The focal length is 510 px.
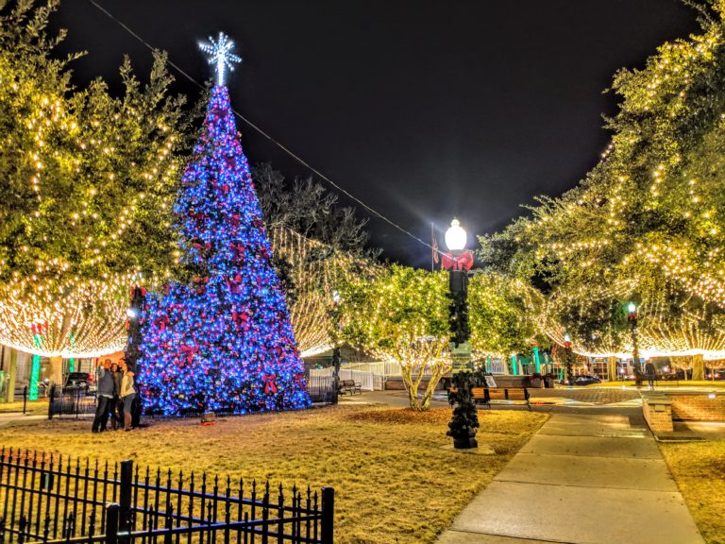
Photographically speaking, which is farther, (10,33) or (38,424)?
(38,424)

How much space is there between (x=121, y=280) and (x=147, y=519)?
567 centimetres

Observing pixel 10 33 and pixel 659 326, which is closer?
pixel 10 33

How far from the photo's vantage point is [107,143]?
952 cm

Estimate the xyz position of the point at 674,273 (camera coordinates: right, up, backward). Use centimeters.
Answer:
(721, -3, -1188)

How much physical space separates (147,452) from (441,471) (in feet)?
19.2

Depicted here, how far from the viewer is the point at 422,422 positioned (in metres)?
15.6

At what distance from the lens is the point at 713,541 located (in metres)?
5.27

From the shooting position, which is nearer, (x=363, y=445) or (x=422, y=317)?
(x=363, y=445)

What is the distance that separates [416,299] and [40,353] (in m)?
17.2

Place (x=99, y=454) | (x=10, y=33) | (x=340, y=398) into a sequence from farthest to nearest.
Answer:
(x=340, y=398)
(x=99, y=454)
(x=10, y=33)

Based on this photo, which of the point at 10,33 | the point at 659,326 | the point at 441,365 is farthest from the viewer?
the point at 659,326

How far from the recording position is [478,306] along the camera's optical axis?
57.3ft

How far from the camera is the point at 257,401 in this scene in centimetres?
1819

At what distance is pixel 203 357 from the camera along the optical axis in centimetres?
1719

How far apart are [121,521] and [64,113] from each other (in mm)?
7501

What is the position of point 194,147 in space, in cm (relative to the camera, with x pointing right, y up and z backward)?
(-469, 347, -1438)

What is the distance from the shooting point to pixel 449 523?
5938 millimetres

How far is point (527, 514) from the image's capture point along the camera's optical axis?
6.29 meters

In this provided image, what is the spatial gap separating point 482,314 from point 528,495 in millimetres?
10577

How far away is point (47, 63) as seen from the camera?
9.39 m

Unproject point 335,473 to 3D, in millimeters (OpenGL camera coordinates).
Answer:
(-442, -3308, -8438)

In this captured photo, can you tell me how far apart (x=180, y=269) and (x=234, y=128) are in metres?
10.0
